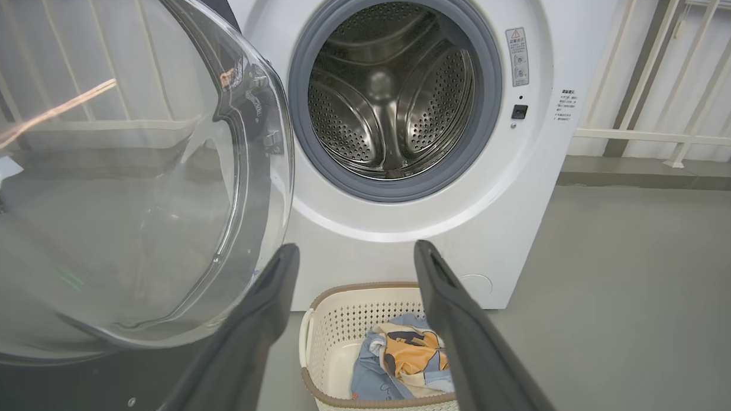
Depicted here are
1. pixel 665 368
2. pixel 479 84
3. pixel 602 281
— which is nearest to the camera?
pixel 479 84

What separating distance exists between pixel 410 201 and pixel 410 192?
0.072 ft

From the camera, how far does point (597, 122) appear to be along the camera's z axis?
135.2cm

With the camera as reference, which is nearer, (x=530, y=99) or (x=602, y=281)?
(x=530, y=99)

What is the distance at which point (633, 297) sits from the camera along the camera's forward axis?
733 millimetres

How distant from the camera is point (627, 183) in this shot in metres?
1.329

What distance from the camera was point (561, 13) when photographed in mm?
380

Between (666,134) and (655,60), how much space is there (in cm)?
35.8

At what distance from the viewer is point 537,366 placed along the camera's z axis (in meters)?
0.561

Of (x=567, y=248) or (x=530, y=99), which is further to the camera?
(x=567, y=248)

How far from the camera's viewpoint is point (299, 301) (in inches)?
24.87

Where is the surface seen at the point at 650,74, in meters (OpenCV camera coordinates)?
(1.271, -0.586, 1.233)

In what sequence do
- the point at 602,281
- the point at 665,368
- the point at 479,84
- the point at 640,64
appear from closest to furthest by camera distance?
1. the point at 479,84
2. the point at 665,368
3. the point at 602,281
4. the point at 640,64

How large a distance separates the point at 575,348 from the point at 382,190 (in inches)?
20.85

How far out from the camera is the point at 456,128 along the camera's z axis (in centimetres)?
49.8

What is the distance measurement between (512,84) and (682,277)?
86.7cm

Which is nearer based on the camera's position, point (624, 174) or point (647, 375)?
point (647, 375)

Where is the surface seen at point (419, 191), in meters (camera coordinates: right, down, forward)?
(0.097, -0.023, 0.529)

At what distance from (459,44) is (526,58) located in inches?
3.97

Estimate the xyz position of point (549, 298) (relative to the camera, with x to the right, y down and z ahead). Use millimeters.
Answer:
(458, 233, 726)

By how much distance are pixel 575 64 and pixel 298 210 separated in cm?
48.7

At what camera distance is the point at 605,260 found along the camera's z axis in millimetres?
860

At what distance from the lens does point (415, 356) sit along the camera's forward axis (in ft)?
1.557
